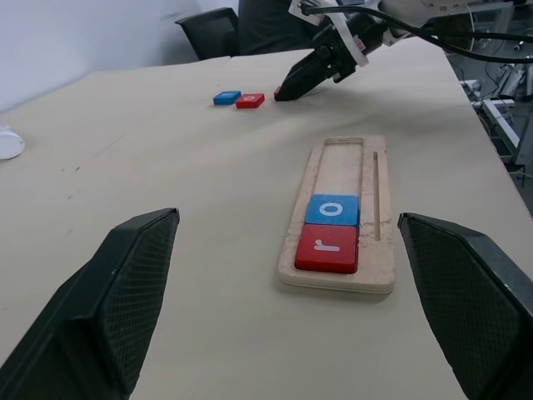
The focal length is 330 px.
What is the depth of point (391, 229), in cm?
18.8
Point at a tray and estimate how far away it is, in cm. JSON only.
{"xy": [384, 250], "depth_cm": 17.5}
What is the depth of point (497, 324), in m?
0.061
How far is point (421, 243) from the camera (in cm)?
9.0
